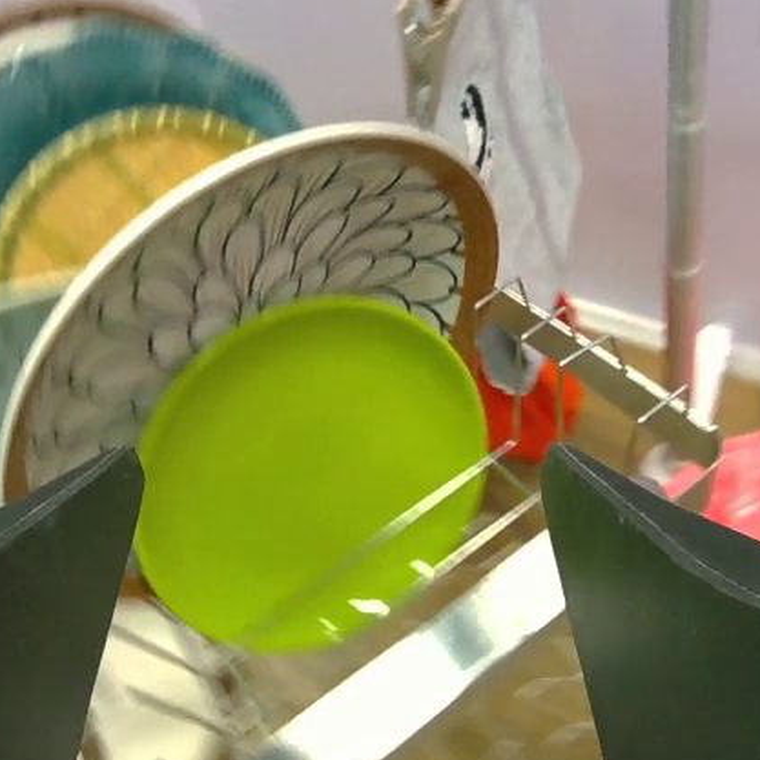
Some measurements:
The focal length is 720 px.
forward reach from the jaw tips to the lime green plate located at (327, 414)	8.4 centimeters
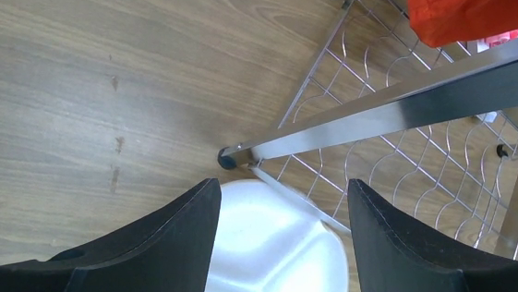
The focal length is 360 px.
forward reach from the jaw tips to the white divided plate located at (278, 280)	4.7 centimeters
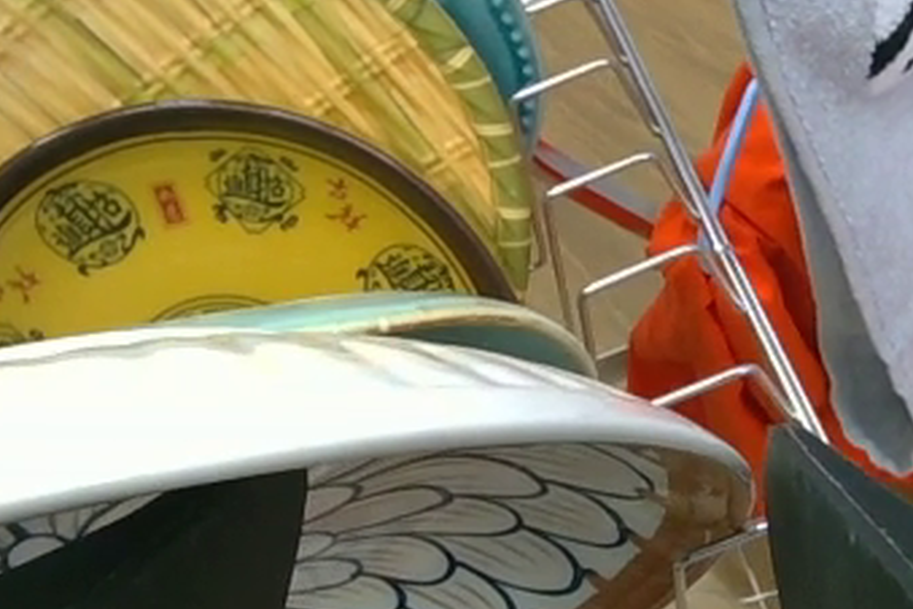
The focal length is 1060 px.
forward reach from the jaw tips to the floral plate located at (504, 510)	2.0 centimeters
